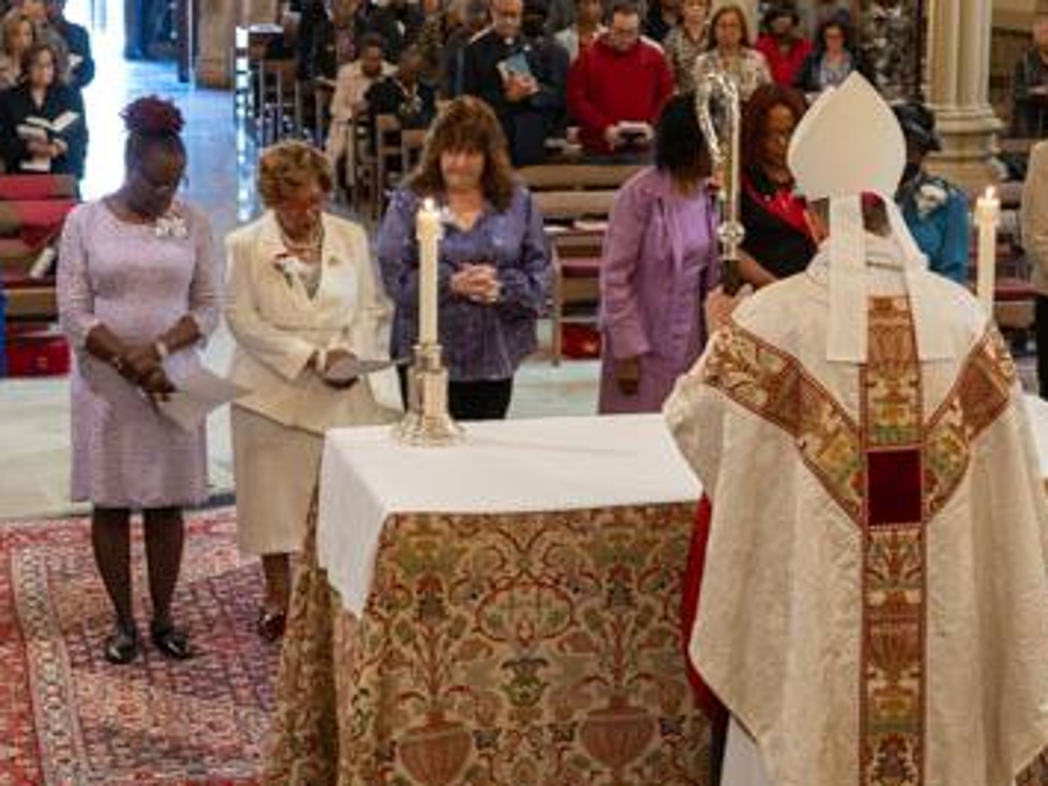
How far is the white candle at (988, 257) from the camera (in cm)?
585.7
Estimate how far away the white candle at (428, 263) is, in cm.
575.8
